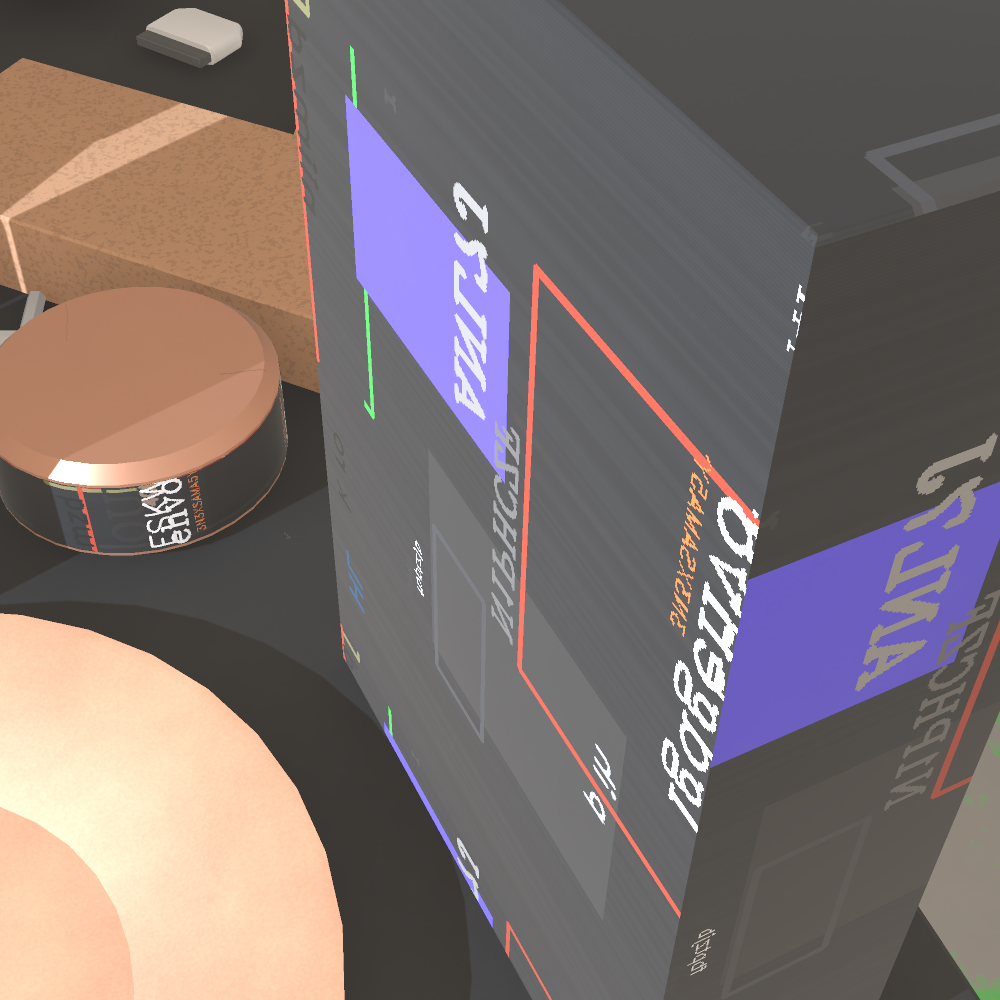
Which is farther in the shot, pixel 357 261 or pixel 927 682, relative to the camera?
pixel 357 261

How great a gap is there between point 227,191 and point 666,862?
329 millimetres

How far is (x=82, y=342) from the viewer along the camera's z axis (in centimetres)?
42.9

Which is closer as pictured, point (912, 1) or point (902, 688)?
point (912, 1)

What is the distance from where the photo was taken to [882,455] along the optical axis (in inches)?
6.71

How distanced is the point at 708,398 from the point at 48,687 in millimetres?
247

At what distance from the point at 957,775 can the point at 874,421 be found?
10.1 cm

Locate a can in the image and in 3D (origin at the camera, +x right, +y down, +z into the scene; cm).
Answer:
(138,420), at (-9.8, -2.2, 40.6)

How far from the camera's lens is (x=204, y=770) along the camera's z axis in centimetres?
35.1

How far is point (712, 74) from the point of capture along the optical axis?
0.162 metres

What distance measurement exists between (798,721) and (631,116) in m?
0.087

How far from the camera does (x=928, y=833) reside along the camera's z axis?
25.5 cm

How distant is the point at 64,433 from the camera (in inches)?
15.83

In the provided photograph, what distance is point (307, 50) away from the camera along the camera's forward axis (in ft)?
0.856

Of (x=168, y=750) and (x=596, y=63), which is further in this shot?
(x=168, y=750)

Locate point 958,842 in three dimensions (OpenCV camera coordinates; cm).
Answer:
(37.1, 27.7, 121.0)

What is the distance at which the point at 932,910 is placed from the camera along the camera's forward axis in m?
1.167

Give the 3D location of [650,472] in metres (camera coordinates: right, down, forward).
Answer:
(0.019, -0.003, 0.189)
